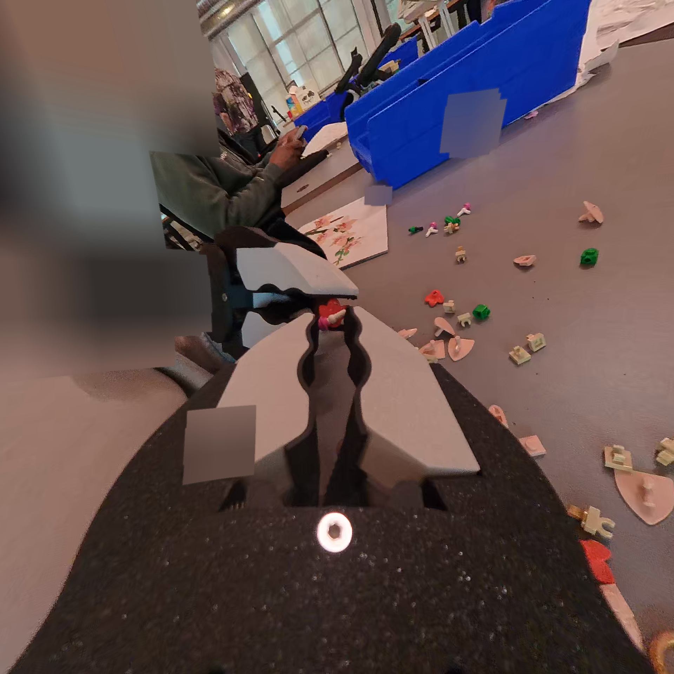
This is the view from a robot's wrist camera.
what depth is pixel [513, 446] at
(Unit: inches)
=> 2.7
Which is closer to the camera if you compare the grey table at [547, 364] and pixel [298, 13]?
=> grey table at [547, 364]
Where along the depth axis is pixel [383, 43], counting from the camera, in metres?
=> 0.630
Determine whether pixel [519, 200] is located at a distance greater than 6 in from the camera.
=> Yes.
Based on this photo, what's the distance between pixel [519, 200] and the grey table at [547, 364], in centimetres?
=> 19.4
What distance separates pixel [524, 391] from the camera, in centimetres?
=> 15.5
